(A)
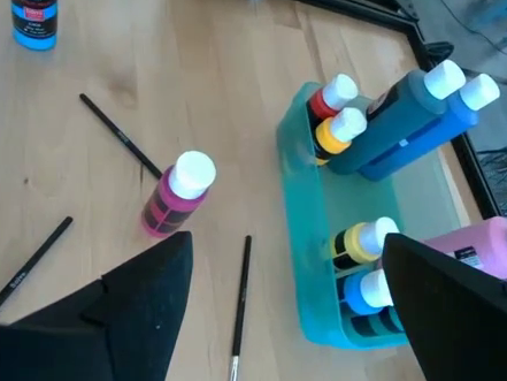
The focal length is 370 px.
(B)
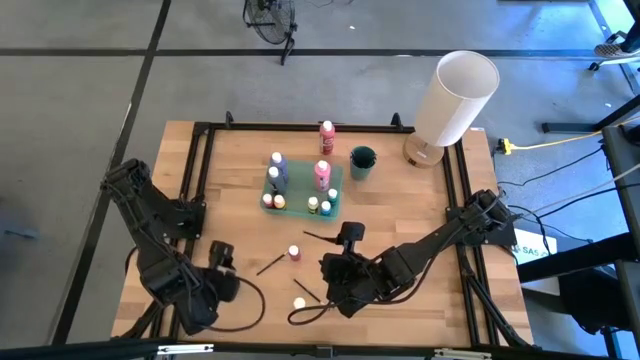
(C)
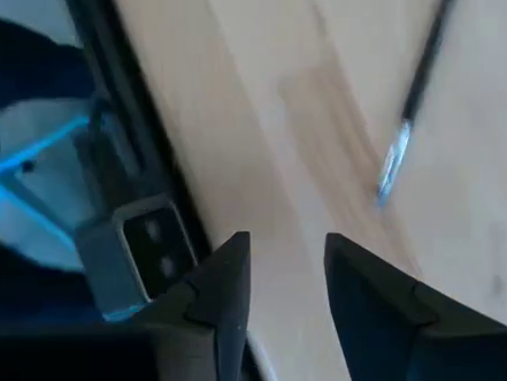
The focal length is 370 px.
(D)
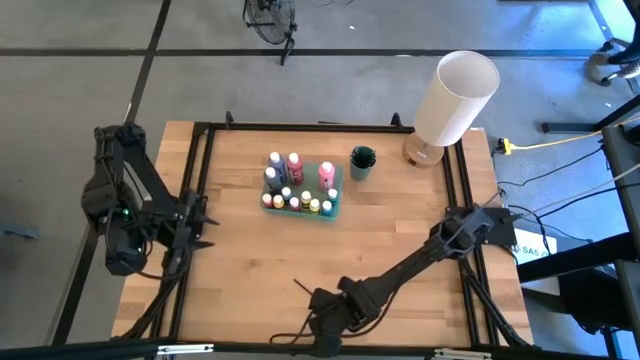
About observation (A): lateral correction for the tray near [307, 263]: 35 millimetres right
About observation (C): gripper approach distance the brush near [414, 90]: 76 millimetres
